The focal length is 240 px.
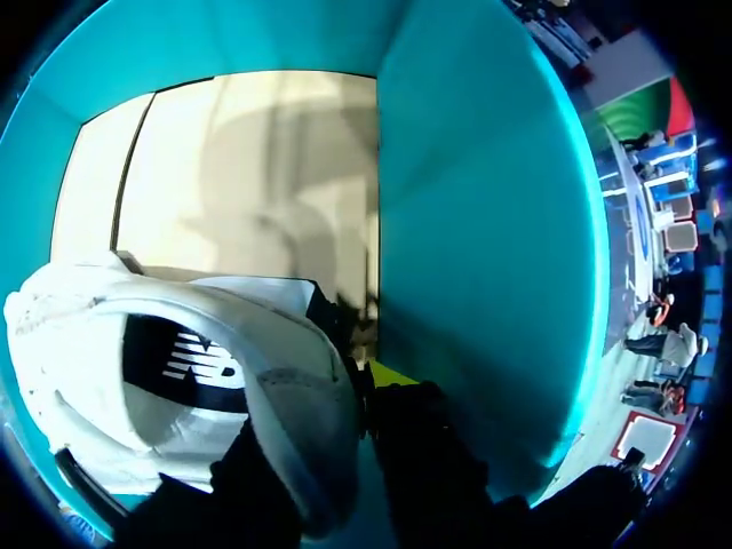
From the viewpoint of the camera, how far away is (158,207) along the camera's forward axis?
12.6cm

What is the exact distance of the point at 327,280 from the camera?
150mm

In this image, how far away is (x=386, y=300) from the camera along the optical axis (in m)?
0.145

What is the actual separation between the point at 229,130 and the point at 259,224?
8.0 cm

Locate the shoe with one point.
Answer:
(136, 376)

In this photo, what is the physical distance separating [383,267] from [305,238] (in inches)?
2.03

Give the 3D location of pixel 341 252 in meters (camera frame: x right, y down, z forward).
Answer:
(-0.011, -0.014, 0.152)

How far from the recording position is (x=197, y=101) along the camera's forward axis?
0.421 ft

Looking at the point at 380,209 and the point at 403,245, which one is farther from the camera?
the point at 380,209

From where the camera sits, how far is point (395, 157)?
13.1cm

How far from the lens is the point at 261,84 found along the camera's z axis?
0.456 feet

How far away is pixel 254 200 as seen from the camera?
14.2cm

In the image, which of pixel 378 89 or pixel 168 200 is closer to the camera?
pixel 168 200

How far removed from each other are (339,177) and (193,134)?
12.3cm

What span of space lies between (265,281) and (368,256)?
0.218 feet

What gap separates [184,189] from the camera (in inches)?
5.15

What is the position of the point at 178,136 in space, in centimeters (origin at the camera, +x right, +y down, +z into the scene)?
(-14.1, -10.8, 12.7)
